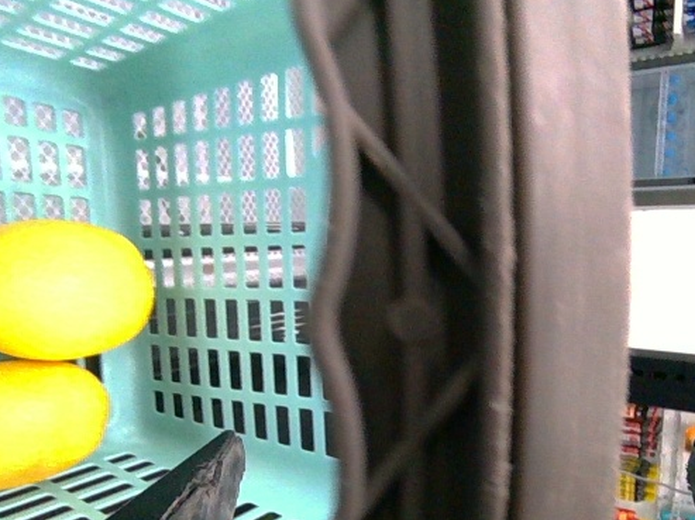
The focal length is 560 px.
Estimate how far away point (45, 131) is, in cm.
29.0
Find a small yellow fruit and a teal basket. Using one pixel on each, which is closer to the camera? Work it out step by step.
Small yellow fruit: pixel (58, 289), depth ≈ 24.5 cm
Teal basket: pixel (150, 116), depth ≈ 30.7 cm
Compare the depths: 24.5 < 30.7
Answer: small yellow fruit
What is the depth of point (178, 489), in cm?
8.2
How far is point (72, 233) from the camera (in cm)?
25.5
